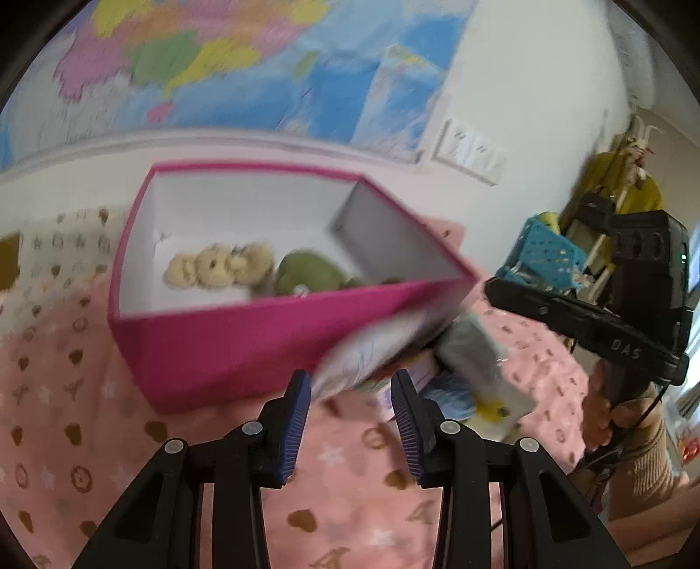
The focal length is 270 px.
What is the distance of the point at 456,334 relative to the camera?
25.1 centimetres

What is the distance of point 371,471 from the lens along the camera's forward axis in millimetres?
178

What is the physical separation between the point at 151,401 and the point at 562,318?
0.263m

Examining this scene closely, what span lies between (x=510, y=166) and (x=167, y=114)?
727mm

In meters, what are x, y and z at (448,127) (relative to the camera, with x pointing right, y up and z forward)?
(0.180, 0.331, 0.391)

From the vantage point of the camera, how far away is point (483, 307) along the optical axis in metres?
0.419

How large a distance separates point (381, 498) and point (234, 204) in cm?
35.4

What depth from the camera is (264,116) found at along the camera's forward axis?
0.266 meters

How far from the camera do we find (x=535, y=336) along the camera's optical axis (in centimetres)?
40.8

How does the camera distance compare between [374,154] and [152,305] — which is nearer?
[152,305]

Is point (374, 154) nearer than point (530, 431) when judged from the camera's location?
No

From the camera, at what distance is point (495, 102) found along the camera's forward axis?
14.98 inches

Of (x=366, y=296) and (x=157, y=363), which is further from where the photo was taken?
(x=366, y=296)

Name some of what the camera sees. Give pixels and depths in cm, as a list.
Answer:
- green plush toy (313, 273): 23.0 cm
- beige teddy bear (218, 272): 23.8 cm

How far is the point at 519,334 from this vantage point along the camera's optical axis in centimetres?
39.6

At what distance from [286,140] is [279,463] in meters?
0.366

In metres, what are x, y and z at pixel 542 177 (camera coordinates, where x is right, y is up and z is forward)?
(0.625, 0.422, 0.640)

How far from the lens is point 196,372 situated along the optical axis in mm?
140
